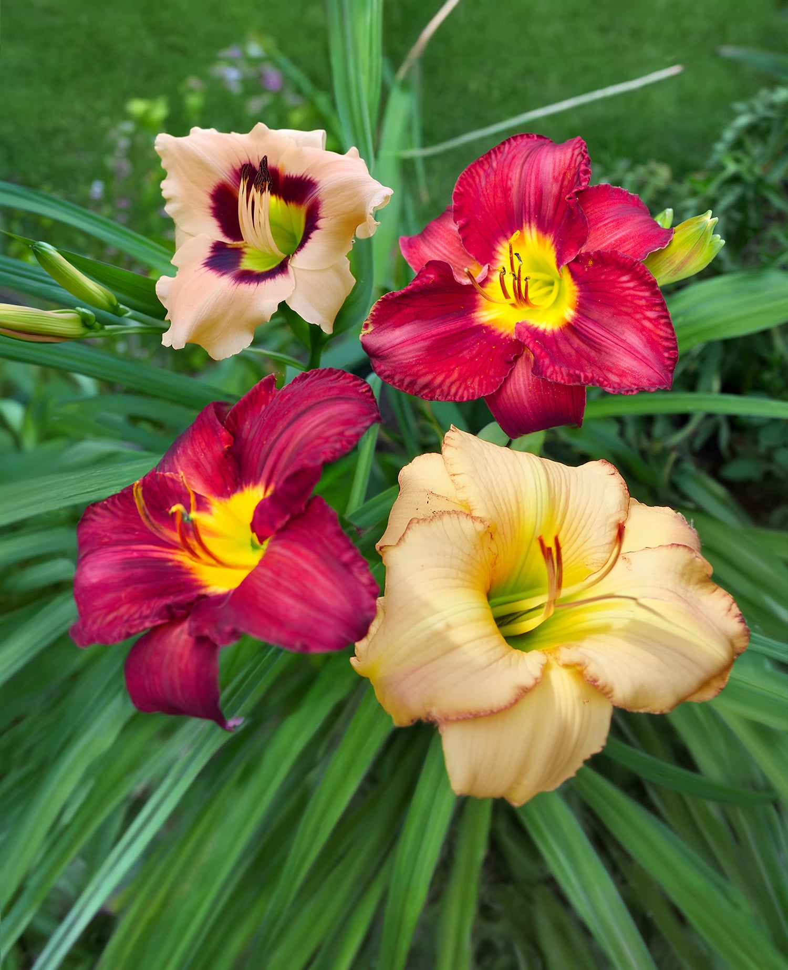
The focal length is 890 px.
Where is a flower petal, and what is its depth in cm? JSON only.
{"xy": [442, 627], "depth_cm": 30.1}
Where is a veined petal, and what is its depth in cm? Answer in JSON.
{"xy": [649, 630], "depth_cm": 31.1}
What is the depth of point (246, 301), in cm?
35.6
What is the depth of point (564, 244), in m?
0.362
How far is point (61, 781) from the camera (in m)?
0.412
